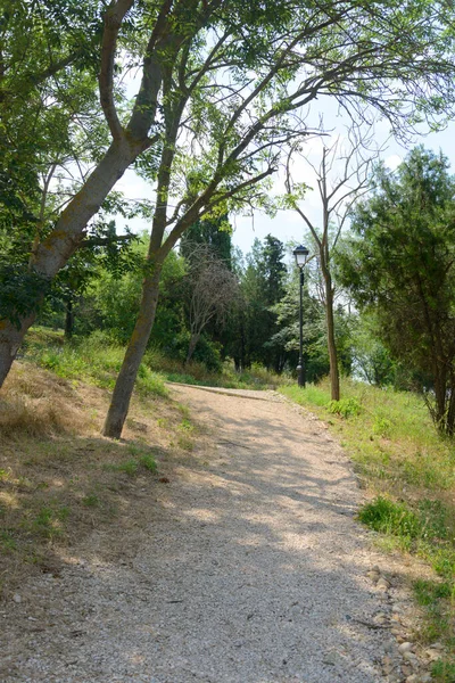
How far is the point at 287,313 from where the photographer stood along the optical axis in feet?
113

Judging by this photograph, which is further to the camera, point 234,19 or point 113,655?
point 234,19

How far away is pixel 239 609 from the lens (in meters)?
4.01

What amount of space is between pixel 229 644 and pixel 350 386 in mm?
15896

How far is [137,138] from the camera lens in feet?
18.4

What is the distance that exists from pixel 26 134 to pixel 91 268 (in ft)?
5.81

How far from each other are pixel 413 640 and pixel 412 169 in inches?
414

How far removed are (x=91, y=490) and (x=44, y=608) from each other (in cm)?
235

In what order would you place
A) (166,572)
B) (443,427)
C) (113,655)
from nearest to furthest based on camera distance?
(113,655) < (166,572) < (443,427)

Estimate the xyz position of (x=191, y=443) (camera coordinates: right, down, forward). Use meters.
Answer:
(-0.61, 1.73, 9.73)

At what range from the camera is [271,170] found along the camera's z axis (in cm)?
896

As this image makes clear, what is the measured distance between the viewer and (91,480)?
6254 millimetres

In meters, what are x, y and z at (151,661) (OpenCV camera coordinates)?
(-0.42, 1.77, 3.18)

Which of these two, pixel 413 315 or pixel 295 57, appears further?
pixel 413 315

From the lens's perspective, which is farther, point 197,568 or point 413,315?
point 413,315

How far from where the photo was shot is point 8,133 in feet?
21.7

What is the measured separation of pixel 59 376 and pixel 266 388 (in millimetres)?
13189

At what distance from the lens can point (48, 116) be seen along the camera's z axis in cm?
789

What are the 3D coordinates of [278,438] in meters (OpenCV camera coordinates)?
(0.99, 1.91, 11.25)

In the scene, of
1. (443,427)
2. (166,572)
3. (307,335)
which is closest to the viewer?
(166,572)

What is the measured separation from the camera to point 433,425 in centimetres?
1242

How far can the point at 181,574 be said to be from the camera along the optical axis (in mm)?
4527

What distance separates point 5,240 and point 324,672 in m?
5.39
